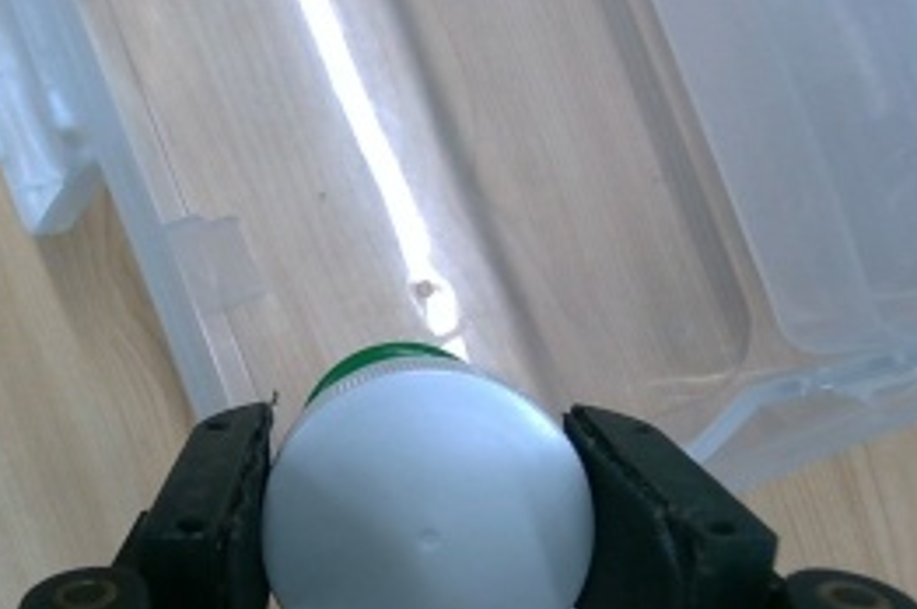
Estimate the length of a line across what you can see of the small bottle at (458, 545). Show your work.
True size ~ 3.8 cm
Edge pixels: (285, 449), (569, 607)
Apparent size = sqrt((569 - 285)**2 + (607 - 449)**2) = 325 px
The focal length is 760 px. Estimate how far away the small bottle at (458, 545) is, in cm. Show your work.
Distance = focal length * true size / apparent size = 760 * 3.8 / 325 = 8.9 cm
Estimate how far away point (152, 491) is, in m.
0.266
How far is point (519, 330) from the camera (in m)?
0.272
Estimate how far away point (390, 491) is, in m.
0.086
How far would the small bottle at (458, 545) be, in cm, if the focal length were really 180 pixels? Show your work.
Distance = focal length * true size / apparent size = 180 * 3.8 / 325 = 2.1 cm
